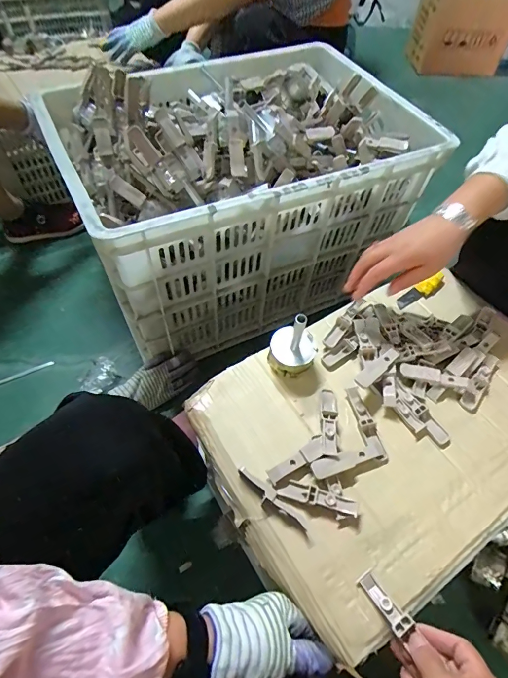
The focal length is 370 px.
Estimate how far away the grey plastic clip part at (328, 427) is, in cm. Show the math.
Edges: (328, 389), (329, 456)
True size ≈ 8.6 cm
Size in pixels = √((329 − 328)² + (456 − 389)²) = 67 px
Distance = focal length × true size ÷ size in pixels = 370 × 8.6 ÷ 67 = 47.5 cm
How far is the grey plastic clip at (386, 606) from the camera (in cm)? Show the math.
Edges: (359, 578), (409, 635)
True size ≈ 7.6 cm
Size in pixels = √((409 − 359)² + (635 − 578)²) = 76 px
Distance = focal length × true size ÷ size in pixels = 370 × 7.6 ÷ 76 = 37.0 cm
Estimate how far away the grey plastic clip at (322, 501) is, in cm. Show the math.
Edges: (277, 490), (358, 513)
True size ≈ 9.9 cm
Size in pixels = √((358 − 277)² + (513 − 490)²) = 84 px
Distance = focal length × true size ÷ size in pixels = 370 × 9.9 ÷ 84 = 43.6 cm
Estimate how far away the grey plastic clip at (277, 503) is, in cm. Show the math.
Edges: (240, 468), (306, 531)
True size ≈ 10.4 cm
Size in pixels = √((306 − 240)² + (531 − 468)²) = 91 px
Distance = focal length × true size ÷ size in pixels = 370 × 10.4 ÷ 91 = 42.3 cm
